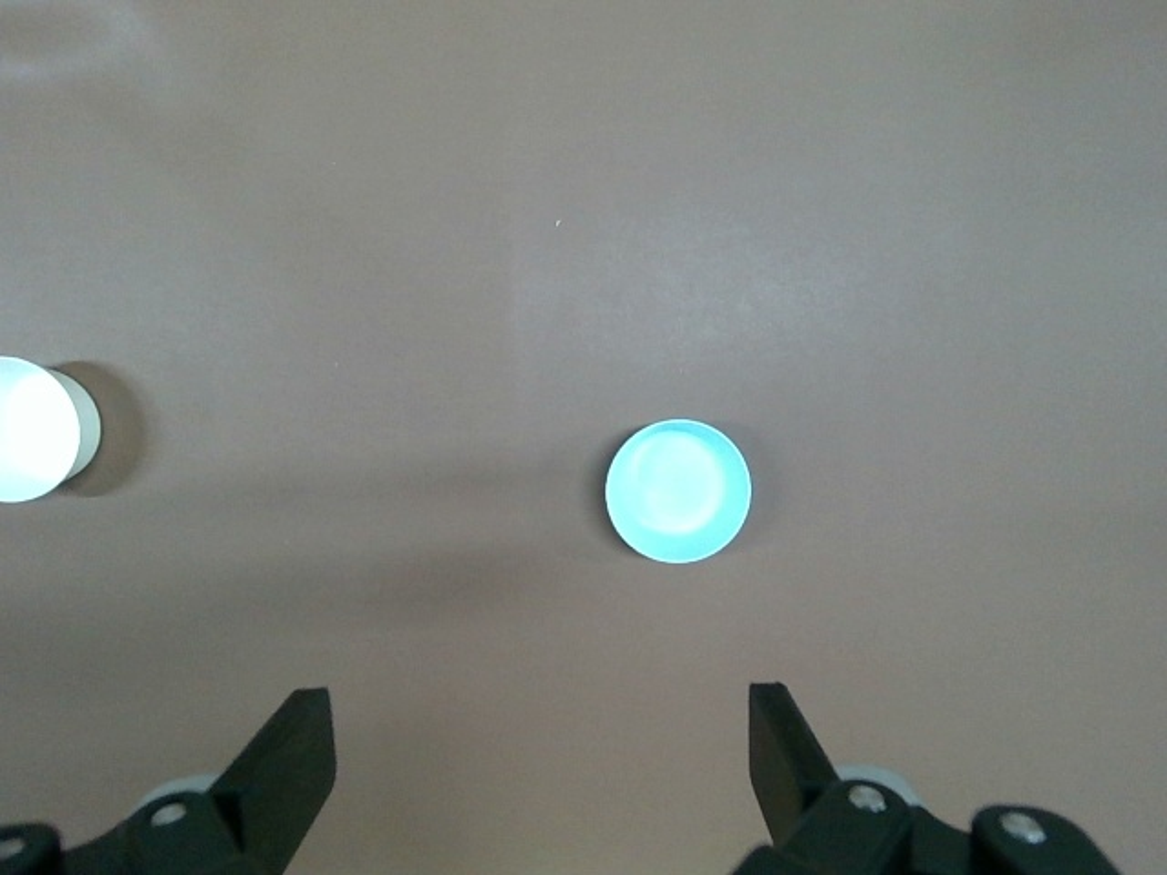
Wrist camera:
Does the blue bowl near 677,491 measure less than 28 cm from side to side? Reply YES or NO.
YES.
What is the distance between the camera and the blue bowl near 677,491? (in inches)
24.1 in.
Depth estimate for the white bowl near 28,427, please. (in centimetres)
58.0 cm.
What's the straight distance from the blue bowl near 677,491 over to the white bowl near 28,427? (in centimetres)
54.5 cm.
